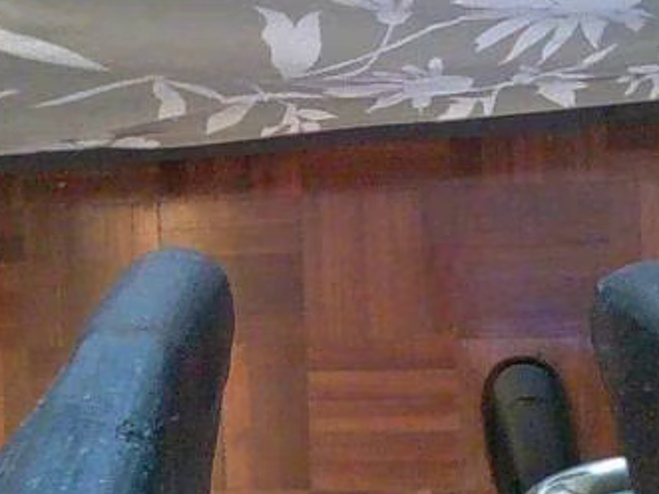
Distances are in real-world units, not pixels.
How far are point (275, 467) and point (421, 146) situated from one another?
303 mm

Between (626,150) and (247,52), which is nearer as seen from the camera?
(247,52)

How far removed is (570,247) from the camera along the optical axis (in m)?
0.650

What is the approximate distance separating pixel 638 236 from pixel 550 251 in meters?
0.072

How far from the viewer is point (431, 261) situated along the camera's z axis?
0.669 m

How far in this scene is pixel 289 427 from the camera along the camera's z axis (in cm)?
69.3

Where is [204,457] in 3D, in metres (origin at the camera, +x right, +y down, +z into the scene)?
(-0.014, 0.023, 0.086)

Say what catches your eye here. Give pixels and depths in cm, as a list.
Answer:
- wooden parquet floor (355, 373): 68.2 cm

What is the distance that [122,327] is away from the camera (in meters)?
0.076

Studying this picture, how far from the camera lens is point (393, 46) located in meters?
0.376

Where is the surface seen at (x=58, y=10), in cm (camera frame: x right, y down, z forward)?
(-11.0, -9.6, 32.8)

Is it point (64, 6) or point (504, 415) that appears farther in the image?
point (504, 415)

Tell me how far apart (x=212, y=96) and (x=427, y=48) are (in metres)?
0.122

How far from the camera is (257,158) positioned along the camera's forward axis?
69.2cm

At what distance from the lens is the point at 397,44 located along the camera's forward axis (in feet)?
1.227

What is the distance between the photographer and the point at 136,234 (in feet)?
2.321

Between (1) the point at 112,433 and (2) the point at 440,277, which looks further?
(2) the point at 440,277

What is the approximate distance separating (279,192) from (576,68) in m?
0.335
